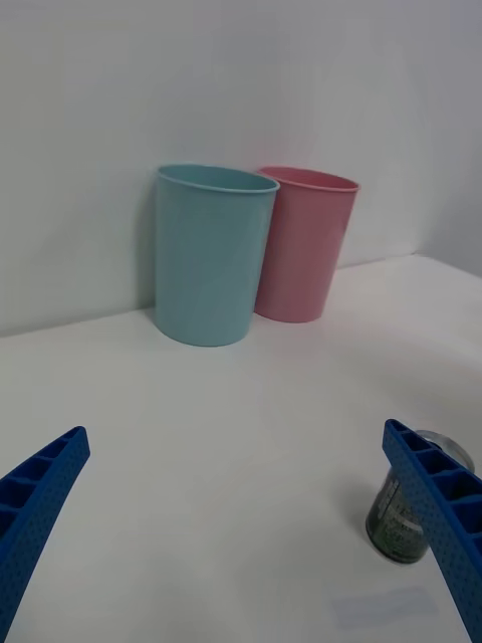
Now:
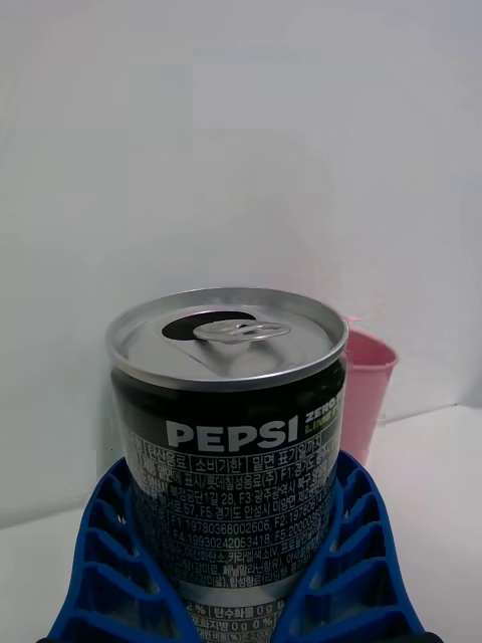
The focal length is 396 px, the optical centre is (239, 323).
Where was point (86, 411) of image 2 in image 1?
[124, 233]
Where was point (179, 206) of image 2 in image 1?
[186, 54]
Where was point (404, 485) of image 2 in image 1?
[364, 300]
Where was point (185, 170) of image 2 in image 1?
[190, 19]
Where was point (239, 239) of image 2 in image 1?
[235, 87]
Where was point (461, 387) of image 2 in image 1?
[417, 237]
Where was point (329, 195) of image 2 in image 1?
[309, 47]
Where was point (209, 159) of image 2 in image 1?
[209, 9]
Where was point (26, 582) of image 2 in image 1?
[102, 346]
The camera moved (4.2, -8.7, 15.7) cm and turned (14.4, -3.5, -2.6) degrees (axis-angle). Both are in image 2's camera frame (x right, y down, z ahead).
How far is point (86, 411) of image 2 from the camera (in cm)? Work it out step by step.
Match in image 1: (124, 233)
Lens distortion: small
Corrected for the turn = (124, 233) rotated by (-14.4, 3.5, 2.6) degrees = (154, 330)
Parallax in y = 330 - 411 = -81 px
Pixels from centre = 330 - 323 = 7 px
Depth = (focal length · move down - pixels from centre · move ahead) / parallax = (396 · (-8.7) - 7 · 15.7) / (-81) = (-3445.2 - 109.9) / (-81) = -3555.1 / (-81) = 43.9 cm
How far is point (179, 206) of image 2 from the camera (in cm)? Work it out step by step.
Match in image 1: (186, 54)
Lens distortion: small
Corrected for the turn = (186, 54) rotated by (-14.4, 3.5, 2.6) degrees = (224, 180)
Parallax in x = 224 - 179 = 45 px
Pixels from centre = 224 - 239 = -15 px
Depth = (focal length · move right - pixels from centre · move ahead) / parallax = (396 · 4.2 - (-15) · 15.7) / 45 = (1663.2 - (-235.5)) / 45 = 1898.7 / 45 = 42.2 cm
